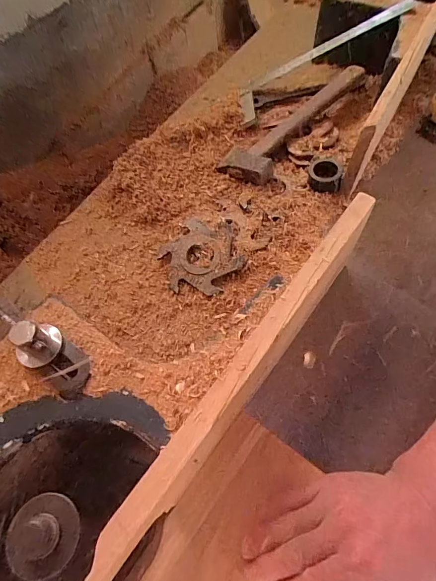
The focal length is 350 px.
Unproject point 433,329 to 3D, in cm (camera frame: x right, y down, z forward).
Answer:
(25.8, 4.7, 41.7)

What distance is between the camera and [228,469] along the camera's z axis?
13.28 inches

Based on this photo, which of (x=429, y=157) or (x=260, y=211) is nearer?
(x=260, y=211)

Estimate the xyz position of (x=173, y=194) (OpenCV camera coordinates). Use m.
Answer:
(-0.068, -0.148, 0.536)

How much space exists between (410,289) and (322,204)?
0.167 m

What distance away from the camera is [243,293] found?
1.485 ft

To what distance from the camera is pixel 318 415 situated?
0.380m

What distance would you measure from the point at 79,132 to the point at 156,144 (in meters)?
0.743

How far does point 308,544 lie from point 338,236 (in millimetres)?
270

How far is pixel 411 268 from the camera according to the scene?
462 mm

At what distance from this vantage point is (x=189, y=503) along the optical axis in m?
0.325

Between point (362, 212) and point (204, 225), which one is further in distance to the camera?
point (204, 225)

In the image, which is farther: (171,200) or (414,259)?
(171,200)

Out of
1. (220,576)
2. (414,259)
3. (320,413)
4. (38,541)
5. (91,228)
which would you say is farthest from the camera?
(91,228)

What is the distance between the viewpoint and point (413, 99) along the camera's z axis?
2.017ft

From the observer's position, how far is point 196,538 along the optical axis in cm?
31.4

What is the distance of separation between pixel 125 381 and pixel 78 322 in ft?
0.239

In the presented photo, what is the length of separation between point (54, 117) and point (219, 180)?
0.827 meters

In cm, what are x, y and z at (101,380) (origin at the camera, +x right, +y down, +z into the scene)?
(-9.5, 7.3, 28.2)

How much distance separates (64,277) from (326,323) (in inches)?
13.78

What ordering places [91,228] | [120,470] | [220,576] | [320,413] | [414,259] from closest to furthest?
[220,576] < [120,470] < [320,413] < [414,259] < [91,228]

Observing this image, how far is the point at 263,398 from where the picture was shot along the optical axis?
387 millimetres

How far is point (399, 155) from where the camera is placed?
1.845 ft
